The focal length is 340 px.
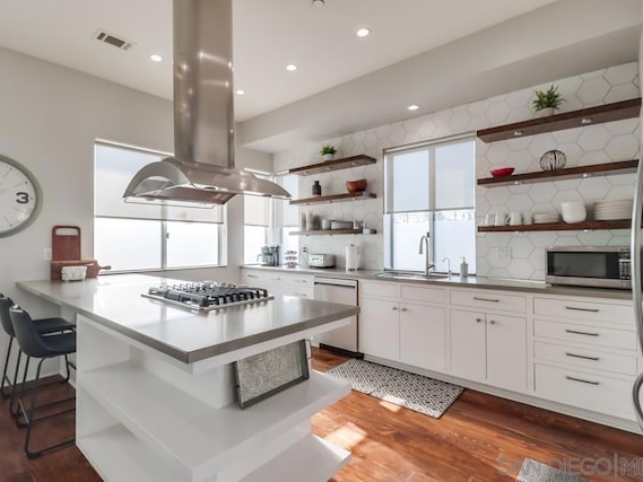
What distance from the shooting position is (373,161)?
4.17m

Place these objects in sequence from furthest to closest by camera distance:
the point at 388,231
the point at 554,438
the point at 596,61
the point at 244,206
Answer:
the point at 244,206 → the point at 388,231 → the point at 596,61 → the point at 554,438

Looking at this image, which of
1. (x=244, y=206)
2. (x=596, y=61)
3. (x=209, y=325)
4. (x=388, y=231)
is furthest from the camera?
(x=244, y=206)

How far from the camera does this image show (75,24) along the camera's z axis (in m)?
2.64

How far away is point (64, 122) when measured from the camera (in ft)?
10.8

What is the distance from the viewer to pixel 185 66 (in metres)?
2.16

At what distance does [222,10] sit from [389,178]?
8.49 feet

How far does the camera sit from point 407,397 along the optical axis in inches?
111

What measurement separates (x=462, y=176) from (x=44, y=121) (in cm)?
418

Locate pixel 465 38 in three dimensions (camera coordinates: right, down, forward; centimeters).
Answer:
(121, -171, 291)

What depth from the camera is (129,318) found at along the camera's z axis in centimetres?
160

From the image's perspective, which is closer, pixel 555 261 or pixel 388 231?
pixel 555 261

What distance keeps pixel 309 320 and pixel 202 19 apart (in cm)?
201

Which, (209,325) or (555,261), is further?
(555,261)

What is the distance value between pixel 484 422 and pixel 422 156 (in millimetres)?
2709

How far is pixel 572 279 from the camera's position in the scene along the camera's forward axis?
260 cm

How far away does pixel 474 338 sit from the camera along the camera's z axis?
2.90 m

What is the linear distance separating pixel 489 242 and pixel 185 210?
3.53m

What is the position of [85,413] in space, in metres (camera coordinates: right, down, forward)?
(-1.41, 1.03, 1.98)

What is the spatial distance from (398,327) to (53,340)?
2.81m

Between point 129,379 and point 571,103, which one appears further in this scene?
point 571,103

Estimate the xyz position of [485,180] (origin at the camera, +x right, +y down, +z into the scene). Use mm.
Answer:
(1477, -552, 3134)

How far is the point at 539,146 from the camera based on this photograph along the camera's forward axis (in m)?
3.09
